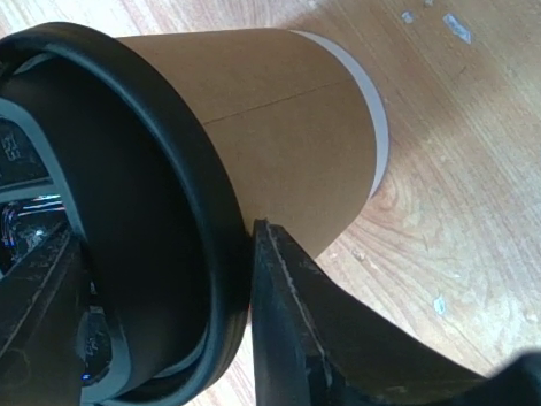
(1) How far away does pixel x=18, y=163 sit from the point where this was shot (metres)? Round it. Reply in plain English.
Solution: Looking through the camera, pixel x=18, y=163 is about 0.15 m away.
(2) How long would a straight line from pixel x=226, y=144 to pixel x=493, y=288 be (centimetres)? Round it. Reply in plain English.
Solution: The 3D distance between pixel x=226, y=144 and pixel x=493, y=288 comes to 10 cm.
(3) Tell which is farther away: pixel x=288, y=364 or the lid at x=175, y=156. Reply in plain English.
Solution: Depth comparison of pixel x=288, y=364 and the lid at x=175, y=156: the farther is the lid at x=175, y=156.
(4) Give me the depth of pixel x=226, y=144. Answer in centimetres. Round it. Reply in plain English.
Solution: Seen from the camera, pixel x=226, y=144 lies at a depth of 15 cm.
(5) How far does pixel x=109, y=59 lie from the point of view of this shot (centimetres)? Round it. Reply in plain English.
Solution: Relative to the camera, pixel x=109, y=59 sits at a depth of 14 cm.
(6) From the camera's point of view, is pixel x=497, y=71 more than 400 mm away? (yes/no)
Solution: No.
